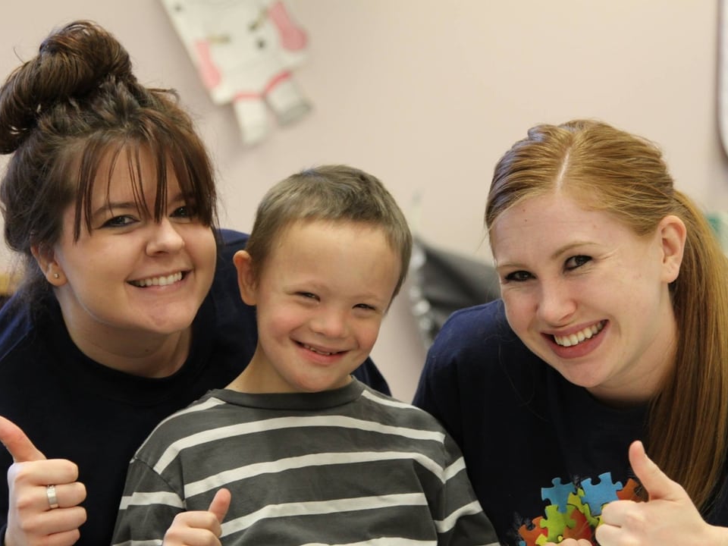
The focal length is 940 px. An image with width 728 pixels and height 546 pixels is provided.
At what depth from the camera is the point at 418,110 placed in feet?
9.76

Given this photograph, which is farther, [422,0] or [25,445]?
[422,0]

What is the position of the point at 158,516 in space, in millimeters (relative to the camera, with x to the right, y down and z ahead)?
(-285, 337, 1296)

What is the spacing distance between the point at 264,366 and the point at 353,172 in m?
0.34

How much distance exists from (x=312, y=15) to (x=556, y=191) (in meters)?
1.71

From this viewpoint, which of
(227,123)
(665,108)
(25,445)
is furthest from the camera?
(665,108)

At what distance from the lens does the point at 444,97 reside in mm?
3005

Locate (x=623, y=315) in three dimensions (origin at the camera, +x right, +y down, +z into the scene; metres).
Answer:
(0.36, 0.06, 1.31)

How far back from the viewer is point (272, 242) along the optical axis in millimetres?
1434

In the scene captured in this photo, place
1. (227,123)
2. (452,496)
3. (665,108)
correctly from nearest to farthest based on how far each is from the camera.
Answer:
1. (452,496)
2. (227,123)
3. (665,108)

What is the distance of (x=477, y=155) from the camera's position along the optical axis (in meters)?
3.05

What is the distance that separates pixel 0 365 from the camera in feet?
4.75

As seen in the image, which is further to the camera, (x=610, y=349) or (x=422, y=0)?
(x=422, y=0)

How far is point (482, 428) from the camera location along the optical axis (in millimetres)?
1568

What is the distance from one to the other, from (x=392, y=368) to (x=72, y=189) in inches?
68.5

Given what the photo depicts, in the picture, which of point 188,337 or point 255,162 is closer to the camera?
point 188,337

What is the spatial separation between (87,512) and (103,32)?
752mm

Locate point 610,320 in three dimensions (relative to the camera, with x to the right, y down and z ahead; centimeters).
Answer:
(35, 7, 132)

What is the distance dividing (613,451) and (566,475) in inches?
4.0

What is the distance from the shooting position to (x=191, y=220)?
1.47 m

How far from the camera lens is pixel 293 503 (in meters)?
1.35

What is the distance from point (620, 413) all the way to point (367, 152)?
1656 mm

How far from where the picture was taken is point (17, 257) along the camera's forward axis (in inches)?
63.0
